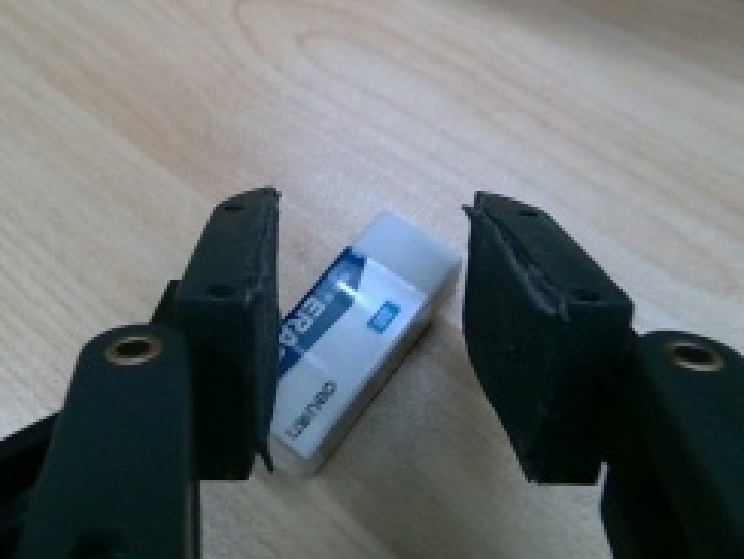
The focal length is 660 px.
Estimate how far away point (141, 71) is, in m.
0.157
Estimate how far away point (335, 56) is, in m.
0.154
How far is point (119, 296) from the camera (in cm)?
12.6
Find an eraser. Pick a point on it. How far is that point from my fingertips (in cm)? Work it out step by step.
Where the fingertips would meet: at (373, 263), depth ≈ 11.2 cm
Eraser: at (356, 332), depth ≈ 10.7 cm
Ahead = object depth - fingertip depth = 10.7 - 11.2 = -0.5 cm
Right of the fingertips ≈ -0.3 cm
Down from the fingertips ≈ 1.1 cm
Distance = √(ahead² + right² + down²) = √((-0.5)² + (-0.3)² + 1.1²) = 1.2 cm
